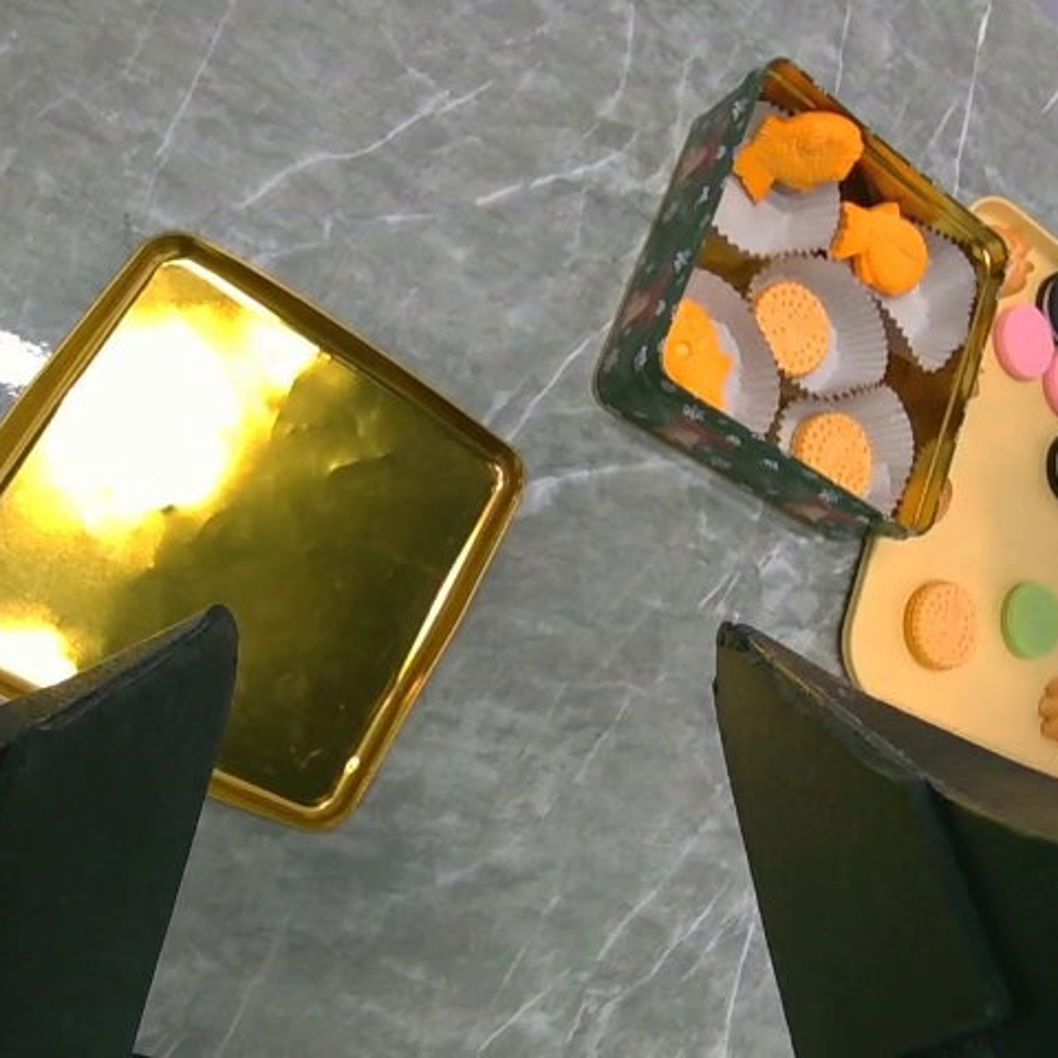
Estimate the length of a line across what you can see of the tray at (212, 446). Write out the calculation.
Real span ≈ 18.2 cm
Edge pixels: (9, 417), (437, 654)
Span in pixels = √((437 − 9)² + (654 − 417)²) = 489 px
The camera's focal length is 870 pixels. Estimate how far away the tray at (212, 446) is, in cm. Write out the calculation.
Depth = focal length × real span / span in pixels = 870 × 18.2 / 489 = 32.4 cm
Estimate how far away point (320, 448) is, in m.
0.347
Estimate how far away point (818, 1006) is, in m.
0.099
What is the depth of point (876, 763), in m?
0.085
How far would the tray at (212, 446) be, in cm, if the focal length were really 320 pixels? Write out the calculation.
Depth = focal length × real span / span in pixels = 320 × 18.2 / 489 = 11.9 cm
